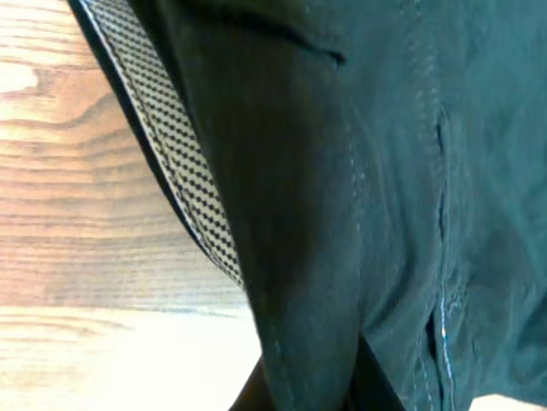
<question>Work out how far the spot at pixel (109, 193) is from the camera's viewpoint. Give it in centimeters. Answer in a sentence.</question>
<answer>The spot at pixel (109, 193) has a depth from the camera of 21.5 centimeters.</answer>
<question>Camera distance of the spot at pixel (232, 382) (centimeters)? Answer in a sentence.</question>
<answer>The distance from the camera to the spot at pixel (232, 382) is 25.1 centimeters.</answer>
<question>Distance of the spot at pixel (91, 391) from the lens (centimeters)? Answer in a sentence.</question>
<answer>Looking through the camera, the spot at pixel (91, 391) is about 25.2 centimeters away.</answer>
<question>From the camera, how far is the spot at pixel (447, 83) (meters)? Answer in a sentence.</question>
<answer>The spot at pixel (447, 83) appears at a camera distance of 0.194 meters.</answer>
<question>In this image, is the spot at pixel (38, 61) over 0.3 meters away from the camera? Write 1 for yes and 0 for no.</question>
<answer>0</answer>
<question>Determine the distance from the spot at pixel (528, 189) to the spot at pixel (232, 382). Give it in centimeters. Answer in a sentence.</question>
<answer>The spot at pixel (232, 382) lies at a distance from the spot at pixel (528, 189) of about 20.4 centimeters.</answer>
